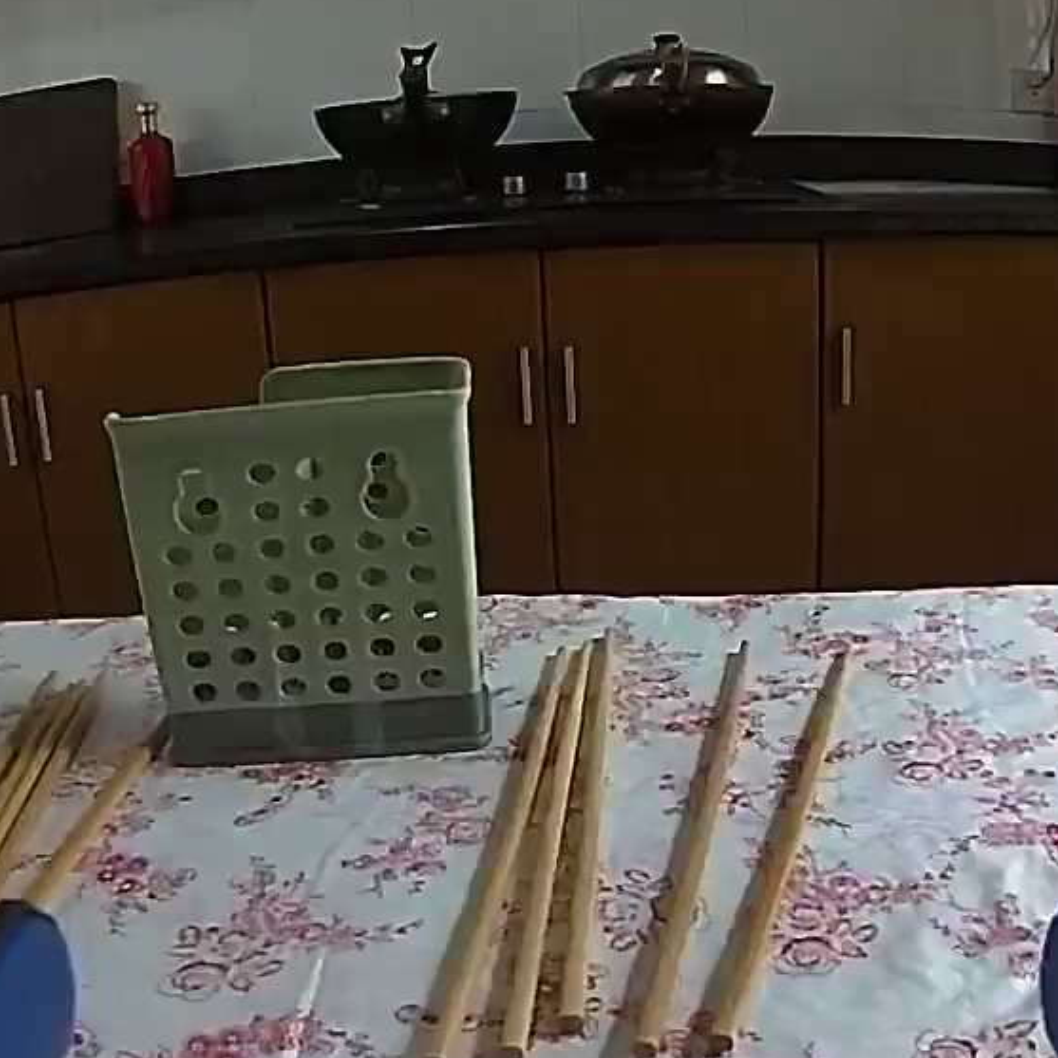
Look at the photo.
1. Turn the photo upside down with a half-turn. Is the bamboo chopstick at pixel (732, 990) then to the left or right of the wooden chopstick at pixel (447, 1007)?
left
2. With sorted(objs, key=lambda o: o.x), would the bamboo chopstick at pixel (732, 990) appear before or after a detection at the image's centre column?
after
3. Is the green perforated utensil holder at pixel (299, 527) most distant from the left or right edge of the photo?
right
